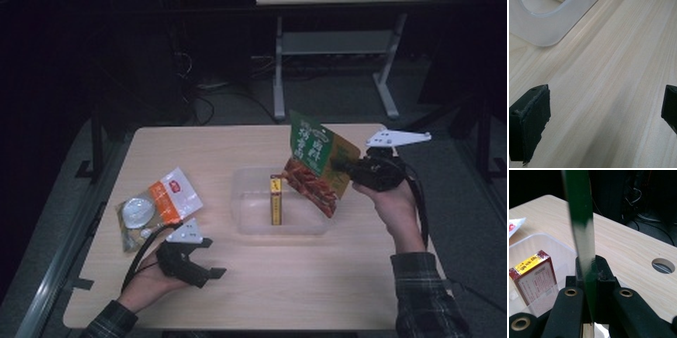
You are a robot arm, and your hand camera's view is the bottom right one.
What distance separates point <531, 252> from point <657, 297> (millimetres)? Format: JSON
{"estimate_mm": 270}
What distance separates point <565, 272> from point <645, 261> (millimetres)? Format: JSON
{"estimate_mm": 200}
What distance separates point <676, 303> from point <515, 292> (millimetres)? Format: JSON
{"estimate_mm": 317}
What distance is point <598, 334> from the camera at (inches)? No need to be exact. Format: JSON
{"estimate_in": 10}
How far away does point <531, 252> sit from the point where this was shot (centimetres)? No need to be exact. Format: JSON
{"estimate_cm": 32}
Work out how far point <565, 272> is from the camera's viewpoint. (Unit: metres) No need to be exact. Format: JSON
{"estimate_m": 0.30}
